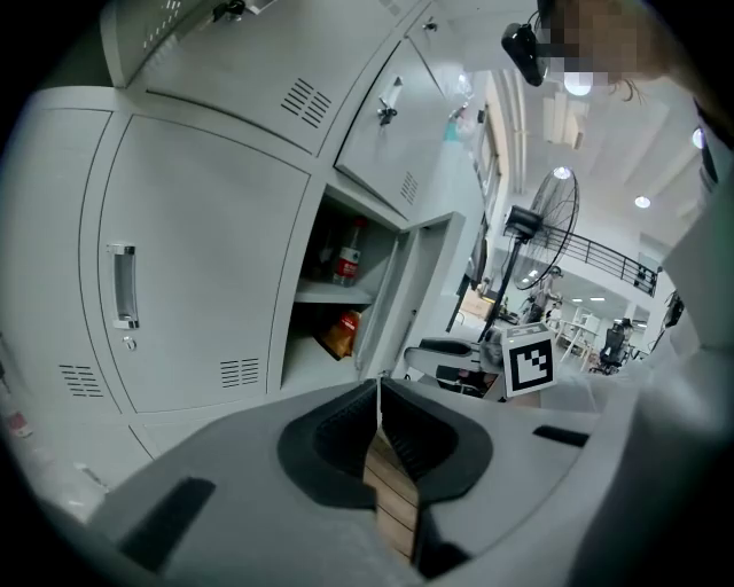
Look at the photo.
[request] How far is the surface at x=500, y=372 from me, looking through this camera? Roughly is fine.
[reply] It's about 6 inches away.
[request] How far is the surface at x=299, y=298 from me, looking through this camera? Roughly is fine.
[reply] It's about 14 inches away.
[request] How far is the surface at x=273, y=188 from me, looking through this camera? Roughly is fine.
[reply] It's about 8 inches away.
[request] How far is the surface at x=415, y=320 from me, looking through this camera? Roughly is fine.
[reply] It's about 9 inches away.
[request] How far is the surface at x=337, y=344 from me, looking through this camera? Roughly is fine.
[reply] It's about 21 inches away.
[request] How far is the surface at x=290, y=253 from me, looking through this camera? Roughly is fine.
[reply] It's about 10 inches away.
